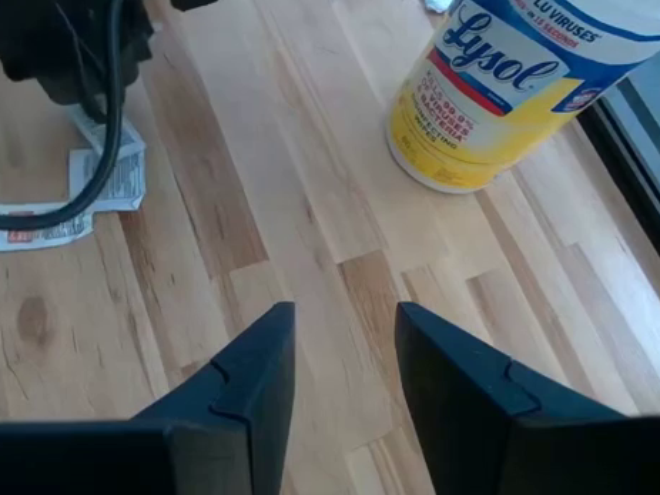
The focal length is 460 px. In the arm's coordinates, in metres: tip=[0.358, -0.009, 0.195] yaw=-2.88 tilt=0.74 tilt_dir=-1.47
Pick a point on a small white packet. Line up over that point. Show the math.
Small white packet: pixel (9, 240)
Going straight down, the gripper lands at: (279, 381)
Gap right in the picture ≈ -0.179 m
Gap up in the picture ≈ 0.083 m
Picture right, in the arm's axes = (cos(yaw), sin(yaw)) = (cos(-2.88), sin(-2.88)) = (-0.966, -0.259)
Picture up, in the arm's axes = (-sin(yaw), cos(yaw)) = (0.259, -0.966)
Move = gap right · picture right + gap up · picture up = -0.179 · (-0.966, -0.259) + 0.083 · (0.259, -0.966) = (0.194, -0.034) m
New position = tip + move = (0.358, -0.009) + (0.194, -0.034) = (0.552, -0.043) m
Length of the move = √(0.194² + (-0.034)²) = 0.197 m
Lined up already (within 0.02 m)? 0.197 ≥ 0.02, so no
